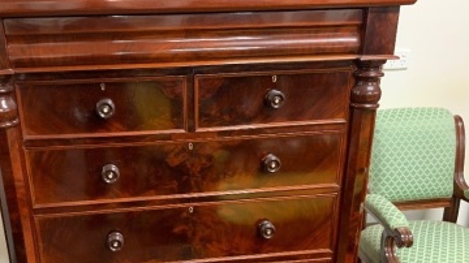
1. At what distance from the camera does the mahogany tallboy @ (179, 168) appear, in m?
1.984 metres
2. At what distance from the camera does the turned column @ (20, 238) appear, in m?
1.956 metres
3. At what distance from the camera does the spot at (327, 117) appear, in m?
1.992 metres
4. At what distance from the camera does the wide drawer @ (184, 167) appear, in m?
1.985 metres
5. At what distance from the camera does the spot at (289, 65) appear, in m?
1.915 metres
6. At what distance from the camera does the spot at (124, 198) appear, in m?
1.988 metres
